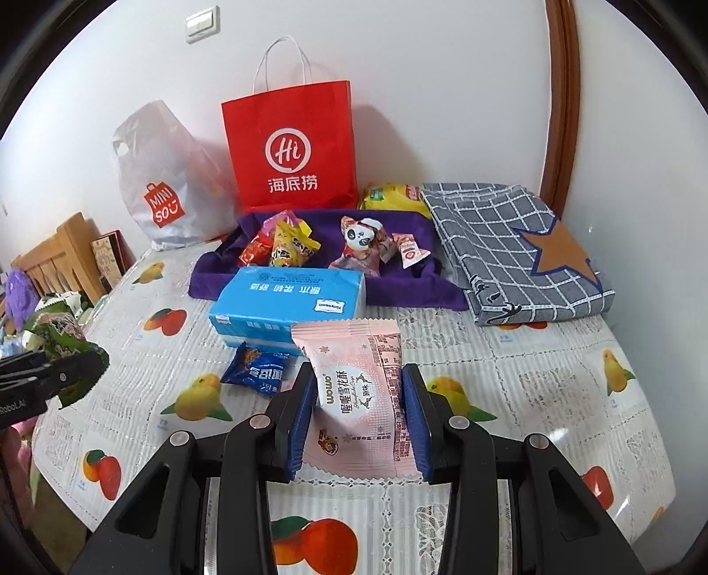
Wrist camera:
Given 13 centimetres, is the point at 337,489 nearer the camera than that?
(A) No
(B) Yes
A

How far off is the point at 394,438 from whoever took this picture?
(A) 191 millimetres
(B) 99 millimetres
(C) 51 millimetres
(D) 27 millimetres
B

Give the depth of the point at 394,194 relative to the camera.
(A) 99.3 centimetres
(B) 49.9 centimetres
B

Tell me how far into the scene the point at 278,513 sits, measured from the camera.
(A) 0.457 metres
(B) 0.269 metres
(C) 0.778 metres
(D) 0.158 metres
D

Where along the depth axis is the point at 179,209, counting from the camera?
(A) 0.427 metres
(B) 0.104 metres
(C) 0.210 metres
A

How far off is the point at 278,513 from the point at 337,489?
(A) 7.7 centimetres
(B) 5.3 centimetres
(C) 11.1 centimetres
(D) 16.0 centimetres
B

